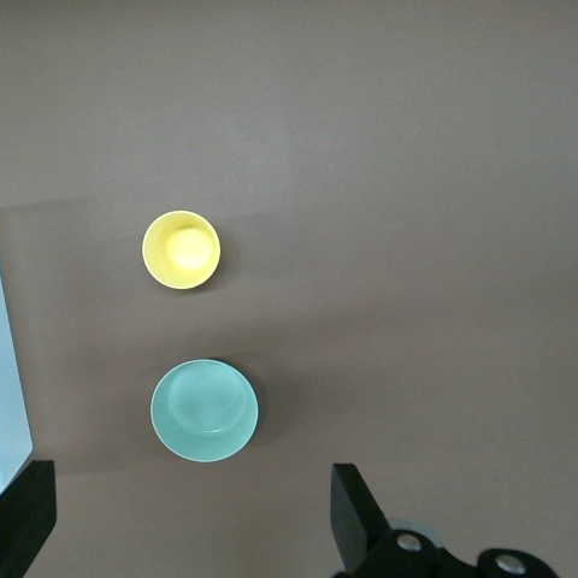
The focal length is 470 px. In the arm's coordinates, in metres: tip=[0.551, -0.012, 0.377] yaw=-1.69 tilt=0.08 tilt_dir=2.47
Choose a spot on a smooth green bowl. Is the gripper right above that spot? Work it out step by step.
Smooth green bowl: pixel (204, 400)
Where the gripper would land: (230, 296)
Gap right in the image ≈ -0.034 m
Gap up in the image ≈ -0.127 m
Image right, in the arm's axes = (cos(yaw), sin(yaw)) = (cos(-1.69), sin(-1.69)) = (-0.119, -0.993)
Image up, in the arm's axes = (-sin(yaw), cos(yaw)) = (0.993, -0.119)
Move = gap right × image right + gap up × image up = -0.034 × (-0.119, -0.993) + (-0.127) × (0.993, -0.119) = (-0.122, 0.049) m
Target = tip + move = (0.551, -0.012) + (-0.122, 0.049) = (0.429, 0.037) m
Length of the move = √((-0.122)² + 0.049²) = 0.131 m
Lined up (within 0.02 m)? 0.131 ≥ 0.02, so no
